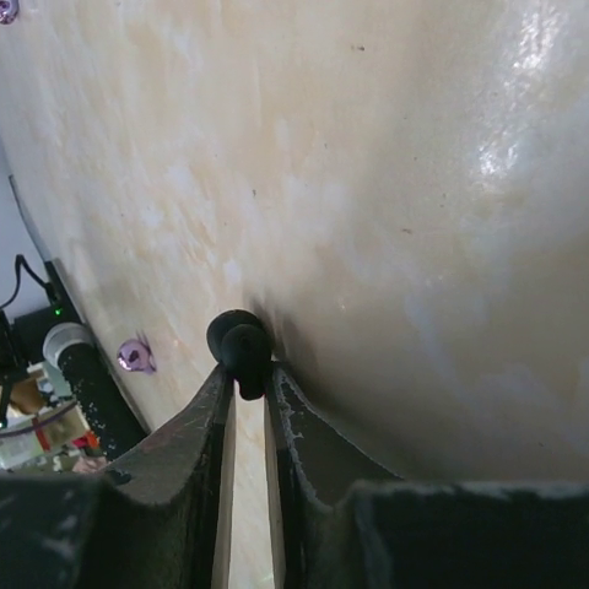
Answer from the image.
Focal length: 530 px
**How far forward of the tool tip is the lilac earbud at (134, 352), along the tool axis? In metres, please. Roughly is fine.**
roughly 0.10 m

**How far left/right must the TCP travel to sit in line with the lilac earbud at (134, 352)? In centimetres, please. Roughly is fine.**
7 cm to the left

